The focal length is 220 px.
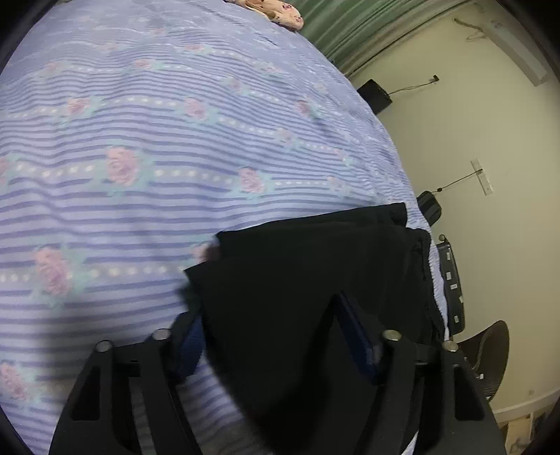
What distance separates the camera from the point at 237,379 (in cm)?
9.1

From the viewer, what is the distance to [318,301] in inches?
4.78

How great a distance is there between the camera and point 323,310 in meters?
0.121

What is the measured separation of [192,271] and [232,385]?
6.4 centimetres

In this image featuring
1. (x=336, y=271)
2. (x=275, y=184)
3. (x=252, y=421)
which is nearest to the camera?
(x=252, y=421)

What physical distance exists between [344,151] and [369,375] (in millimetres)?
268

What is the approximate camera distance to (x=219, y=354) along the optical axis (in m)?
0.094

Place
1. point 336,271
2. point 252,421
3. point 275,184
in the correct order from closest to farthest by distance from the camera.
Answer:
point 252,421 < point 336,271 < point 275,184

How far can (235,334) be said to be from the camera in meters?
0.096

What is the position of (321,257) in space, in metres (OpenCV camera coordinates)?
(0.028, 0.012, 0.133)

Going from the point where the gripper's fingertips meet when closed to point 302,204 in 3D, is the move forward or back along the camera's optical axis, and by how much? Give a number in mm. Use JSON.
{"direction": "forward", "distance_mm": 38}

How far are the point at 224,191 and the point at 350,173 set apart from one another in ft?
0.587

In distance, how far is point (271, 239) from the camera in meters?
0.125

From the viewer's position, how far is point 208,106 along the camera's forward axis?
0.141 metres

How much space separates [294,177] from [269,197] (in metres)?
0.038

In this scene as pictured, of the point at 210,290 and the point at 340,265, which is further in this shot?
the point at 340,265

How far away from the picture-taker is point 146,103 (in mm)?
108

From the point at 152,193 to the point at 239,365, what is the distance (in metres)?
0.100

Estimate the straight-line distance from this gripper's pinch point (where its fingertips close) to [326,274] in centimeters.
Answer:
3.3

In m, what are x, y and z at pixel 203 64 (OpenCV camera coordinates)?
(-0.074, -0.174, 0.155)

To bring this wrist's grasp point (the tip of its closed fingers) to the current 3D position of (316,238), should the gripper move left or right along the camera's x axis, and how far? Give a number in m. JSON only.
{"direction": "right", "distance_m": 0.026}

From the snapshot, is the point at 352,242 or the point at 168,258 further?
the point at 352,242

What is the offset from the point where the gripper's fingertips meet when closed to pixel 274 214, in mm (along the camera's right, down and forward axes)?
(-2, -51, 17)

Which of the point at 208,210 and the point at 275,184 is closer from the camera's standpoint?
the point at 208,210

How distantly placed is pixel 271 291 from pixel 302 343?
36 millimetres

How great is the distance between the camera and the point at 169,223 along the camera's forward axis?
0.102 meters

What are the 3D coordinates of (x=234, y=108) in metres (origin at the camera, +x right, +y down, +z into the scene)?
(-0.037, -0.111, 0.159)
